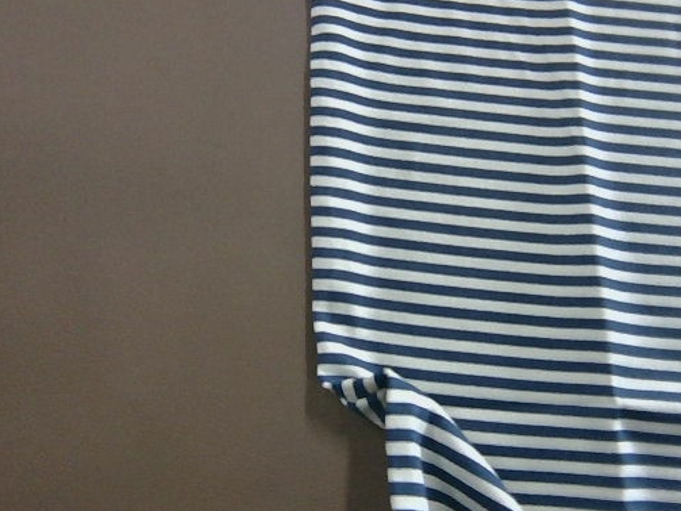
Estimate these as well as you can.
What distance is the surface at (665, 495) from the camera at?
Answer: About 17.4 cm.
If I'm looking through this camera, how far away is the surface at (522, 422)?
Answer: About 17.8 cm.
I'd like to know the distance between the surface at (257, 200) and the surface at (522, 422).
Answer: About 10.2 cm.
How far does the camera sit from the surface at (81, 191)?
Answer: About 19.4 cm.
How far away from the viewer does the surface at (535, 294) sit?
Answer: About 18.7 cm.
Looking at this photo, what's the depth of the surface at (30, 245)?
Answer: About 19.1 cm.
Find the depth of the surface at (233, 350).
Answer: About 18.4 cm.
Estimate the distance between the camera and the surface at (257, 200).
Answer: About 19.4 cm.
